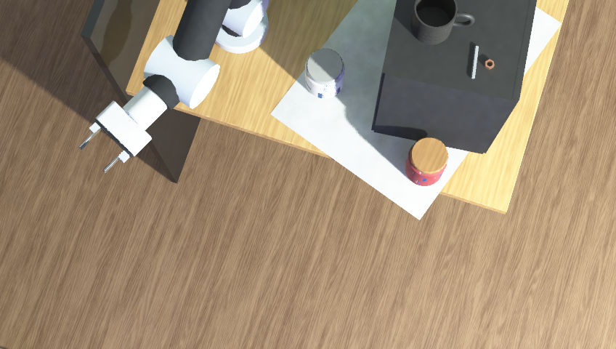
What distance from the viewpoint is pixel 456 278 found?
3242 mm

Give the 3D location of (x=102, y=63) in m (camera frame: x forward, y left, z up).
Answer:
(2.207, 0.426, 0.230)

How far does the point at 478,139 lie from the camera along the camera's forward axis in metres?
2.264

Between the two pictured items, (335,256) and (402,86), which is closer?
(402,86)

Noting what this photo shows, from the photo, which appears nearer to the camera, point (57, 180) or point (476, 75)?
point (476, 75)

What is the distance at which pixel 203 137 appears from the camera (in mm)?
3350

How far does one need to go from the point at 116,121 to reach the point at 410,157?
24.47 inches

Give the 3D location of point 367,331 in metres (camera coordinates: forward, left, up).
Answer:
(3.209, -0.181, -0.472)

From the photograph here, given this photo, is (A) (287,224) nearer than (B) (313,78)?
No

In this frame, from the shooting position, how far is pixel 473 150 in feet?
7.722

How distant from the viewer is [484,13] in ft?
6.606

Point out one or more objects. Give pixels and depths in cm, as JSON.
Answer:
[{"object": "mug", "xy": [436, 19], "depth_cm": 200.7}]

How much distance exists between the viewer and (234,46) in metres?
2.396

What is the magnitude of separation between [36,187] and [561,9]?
1.726 meters

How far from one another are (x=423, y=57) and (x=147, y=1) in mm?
696

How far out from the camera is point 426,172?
2.238 meters

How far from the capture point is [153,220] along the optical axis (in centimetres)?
329.1

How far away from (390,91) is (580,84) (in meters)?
1.482
